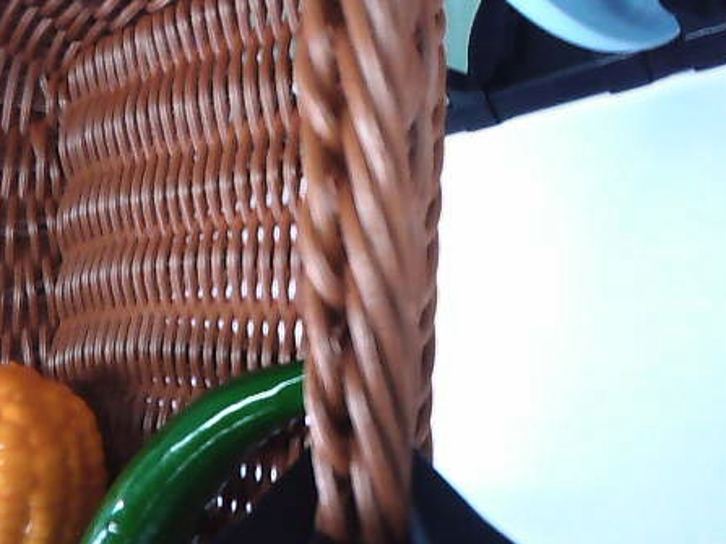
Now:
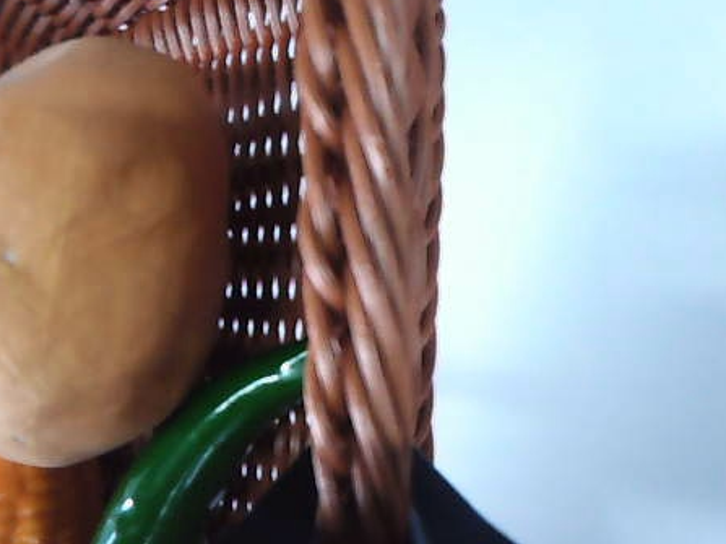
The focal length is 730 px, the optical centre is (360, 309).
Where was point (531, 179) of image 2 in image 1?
[554, 412]
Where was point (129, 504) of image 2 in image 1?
moved
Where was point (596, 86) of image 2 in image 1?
[602, 340]
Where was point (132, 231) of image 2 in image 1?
moved
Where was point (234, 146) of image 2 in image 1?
hidden
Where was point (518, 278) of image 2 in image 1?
[546, 494]
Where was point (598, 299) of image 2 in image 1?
[610, 515]
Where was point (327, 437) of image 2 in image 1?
moved
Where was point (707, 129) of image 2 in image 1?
[688, 377]
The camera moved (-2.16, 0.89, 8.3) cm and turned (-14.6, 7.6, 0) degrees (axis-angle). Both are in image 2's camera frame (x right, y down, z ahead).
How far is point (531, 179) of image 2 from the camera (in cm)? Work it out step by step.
Same point in image 1: (554, 412)
Lens distortion: small
Corrected for the turn = (554, 412) rotated by (14.6, -7.6, 0) degrees = (452, 224)
Disparity in x = 452 - 531 = -79 px
Pixels from centre = 452 - 360 = 92 px
Depth = (focal length * move right - pixels from centre * move ahead) / disparity = (730 * (-2.16) - 92 * 8.3) / (-79) = (-1576.8 - 763.6) / (-79) = -2340.4 / (-79) = 29.6 cm
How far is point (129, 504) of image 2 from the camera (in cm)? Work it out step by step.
Same point in image 1: it moved, so can't triangulate
Depth by eye: about 15.0 cm
